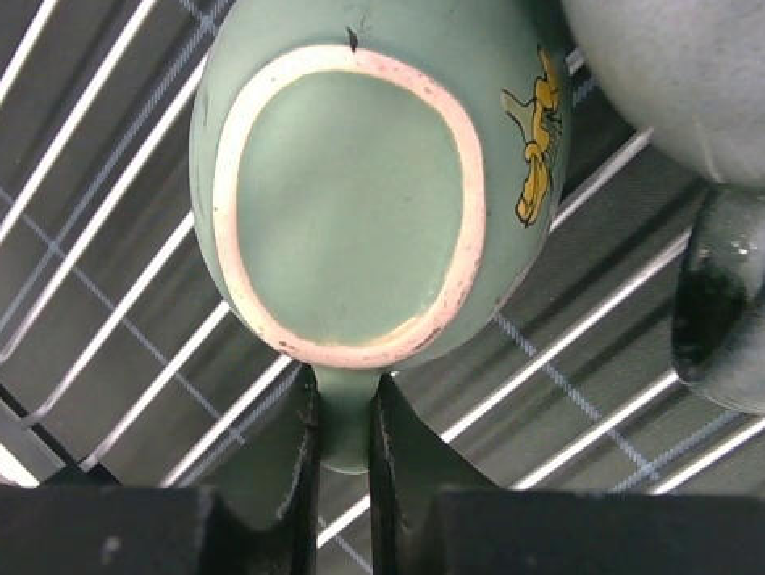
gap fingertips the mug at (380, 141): 3 in.
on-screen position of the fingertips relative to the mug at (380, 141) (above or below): Below.
